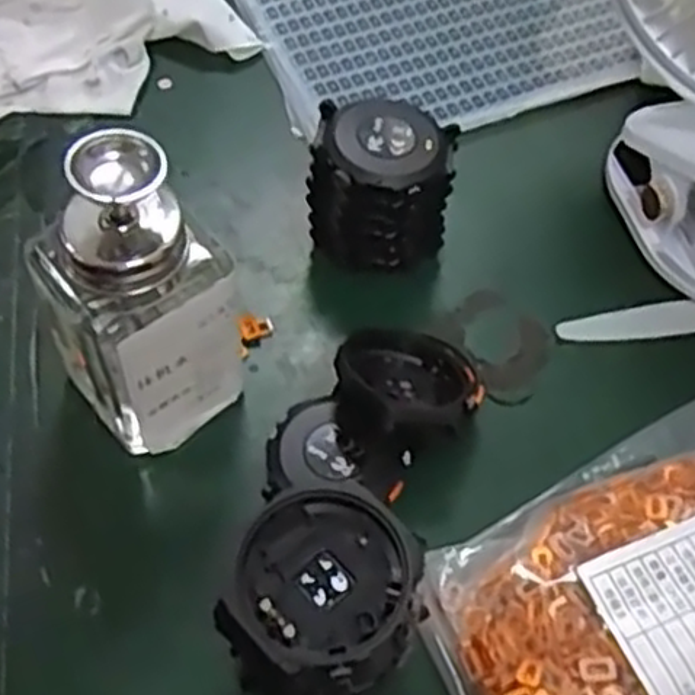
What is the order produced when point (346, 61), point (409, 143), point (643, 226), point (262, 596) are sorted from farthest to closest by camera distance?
point (346, 61)
point (643, 226)
point (409, 143)
point (262, 596)

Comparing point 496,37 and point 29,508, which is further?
point 496,37

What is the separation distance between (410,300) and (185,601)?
5.89 inches

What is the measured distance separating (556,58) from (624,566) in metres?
0.260

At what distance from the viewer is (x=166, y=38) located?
0.446 metres

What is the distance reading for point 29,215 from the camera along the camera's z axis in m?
0.390

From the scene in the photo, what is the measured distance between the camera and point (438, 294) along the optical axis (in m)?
0.386

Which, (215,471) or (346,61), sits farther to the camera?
(346,61)

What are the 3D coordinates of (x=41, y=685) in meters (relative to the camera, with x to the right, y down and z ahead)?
(-0.096, 0.106, 0.293)

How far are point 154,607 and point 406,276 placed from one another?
0.165m

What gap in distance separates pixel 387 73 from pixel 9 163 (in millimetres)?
178

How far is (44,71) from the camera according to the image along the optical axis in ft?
1.396

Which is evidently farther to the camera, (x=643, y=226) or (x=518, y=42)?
(x=518, y=42)

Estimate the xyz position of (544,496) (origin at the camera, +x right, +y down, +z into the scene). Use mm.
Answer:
(69, 52, 333)

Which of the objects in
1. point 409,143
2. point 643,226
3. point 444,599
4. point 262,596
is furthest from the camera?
point 643,226

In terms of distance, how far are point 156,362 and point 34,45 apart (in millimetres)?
214

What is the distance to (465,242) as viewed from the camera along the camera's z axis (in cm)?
39.4

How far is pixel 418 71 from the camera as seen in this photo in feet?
1.456

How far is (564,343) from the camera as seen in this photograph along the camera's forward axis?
14.68 inches

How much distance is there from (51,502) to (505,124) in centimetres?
25.8

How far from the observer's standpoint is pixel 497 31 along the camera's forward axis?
1.516 ft

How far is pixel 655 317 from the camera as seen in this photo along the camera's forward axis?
381 millimetres

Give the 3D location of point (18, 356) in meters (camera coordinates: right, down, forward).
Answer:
(-0.126, 0.004, 0.355)
